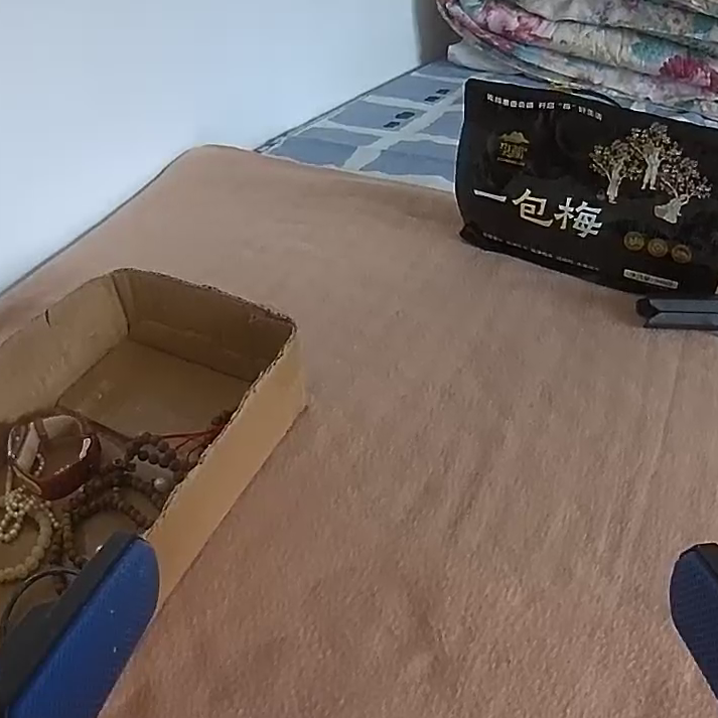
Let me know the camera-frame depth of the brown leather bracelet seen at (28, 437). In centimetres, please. It's 32.7 cm away.
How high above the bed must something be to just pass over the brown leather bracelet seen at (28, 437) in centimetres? It reaches 2.7 cm.
